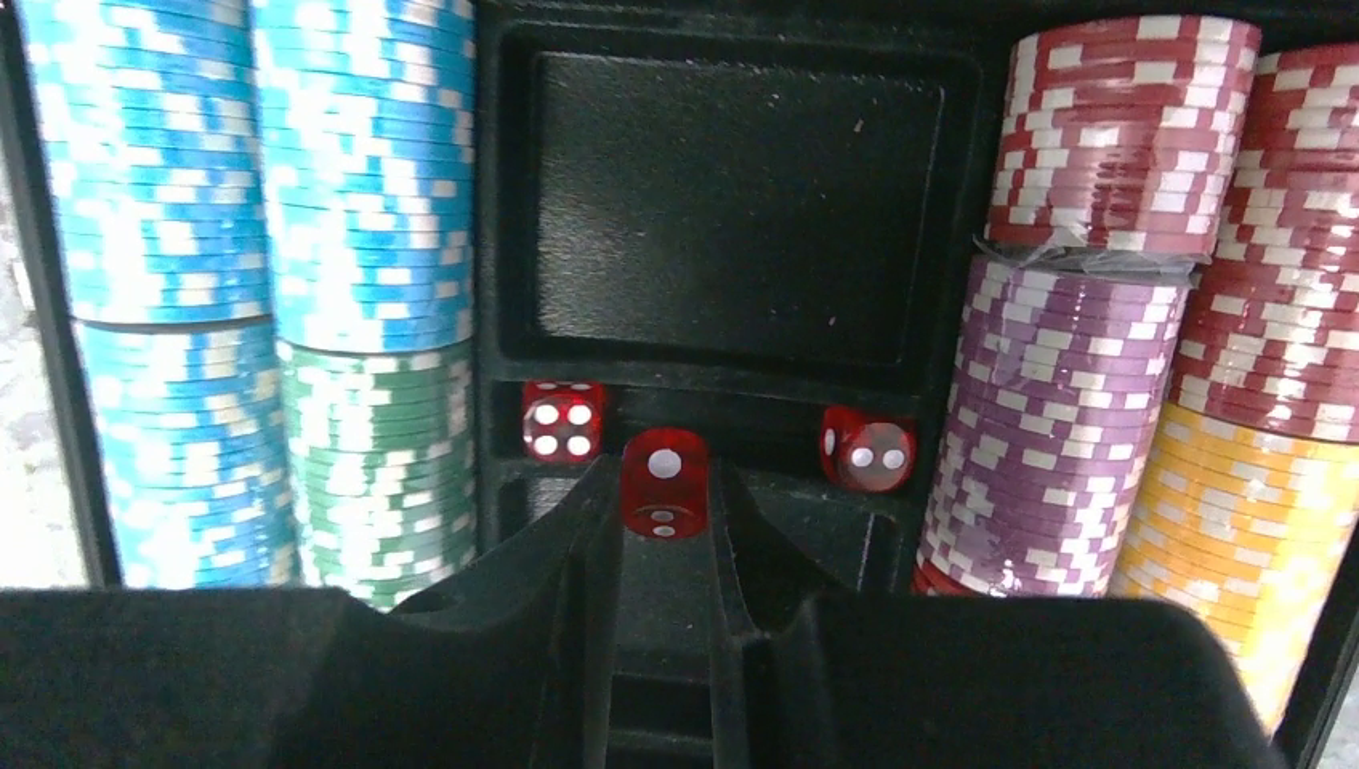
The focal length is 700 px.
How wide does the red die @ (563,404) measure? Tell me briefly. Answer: Side to side, the width of the red die @ (563,404) is about 1.8 cm.
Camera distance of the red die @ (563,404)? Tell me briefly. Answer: The distance from the camera to the red die @ (563,404) is 15.7 cm.
